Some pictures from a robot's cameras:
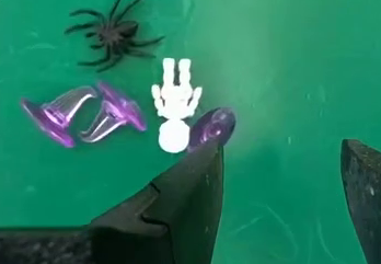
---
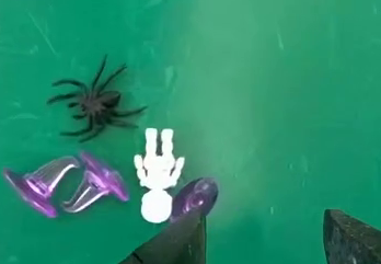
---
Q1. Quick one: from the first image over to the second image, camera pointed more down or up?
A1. Up.

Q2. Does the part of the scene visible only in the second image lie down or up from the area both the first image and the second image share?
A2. Up.

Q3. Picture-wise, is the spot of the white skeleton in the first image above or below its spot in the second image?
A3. Above.

